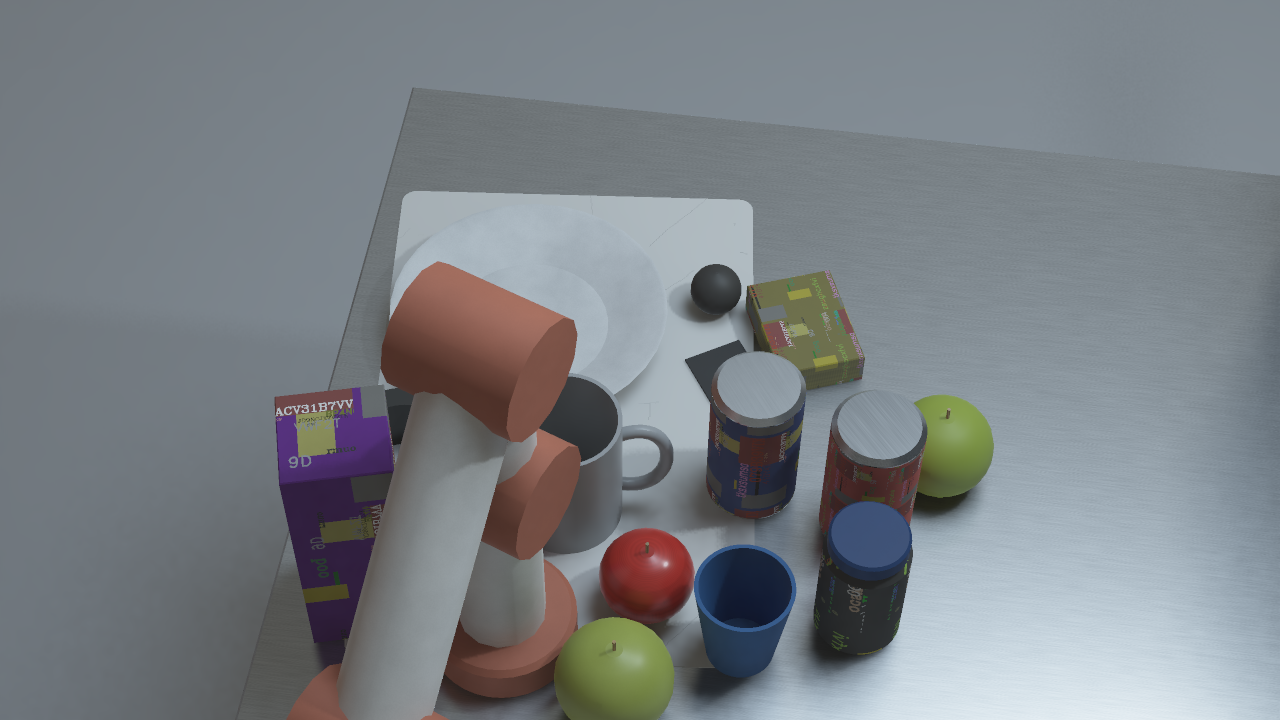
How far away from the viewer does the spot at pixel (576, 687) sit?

1.40 m

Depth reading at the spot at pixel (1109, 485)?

1.58 m

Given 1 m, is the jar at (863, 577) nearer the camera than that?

No

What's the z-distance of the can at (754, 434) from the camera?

1.47 m

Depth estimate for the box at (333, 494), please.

1.35 m

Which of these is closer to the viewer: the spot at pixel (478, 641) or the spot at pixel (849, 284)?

The spot at pixel (478, 641)

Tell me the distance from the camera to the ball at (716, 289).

1.64 m

